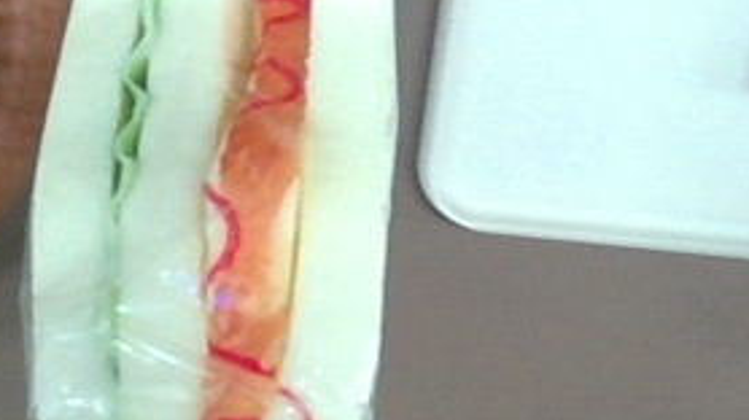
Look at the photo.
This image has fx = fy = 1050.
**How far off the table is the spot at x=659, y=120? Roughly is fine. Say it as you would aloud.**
zero centimetres

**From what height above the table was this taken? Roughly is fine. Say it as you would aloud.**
fifty-one centimetres

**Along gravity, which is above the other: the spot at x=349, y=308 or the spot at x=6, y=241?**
the spot at x=349, y=308

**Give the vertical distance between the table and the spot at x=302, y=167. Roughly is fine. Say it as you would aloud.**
thirty-eight centimetres

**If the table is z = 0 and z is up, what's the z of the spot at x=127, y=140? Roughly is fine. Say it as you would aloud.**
thirty-eight centimetres

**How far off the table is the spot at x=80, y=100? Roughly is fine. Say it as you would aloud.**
thirty-seven centimetres

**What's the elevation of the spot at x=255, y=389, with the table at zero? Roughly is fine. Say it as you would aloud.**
forty centimetres

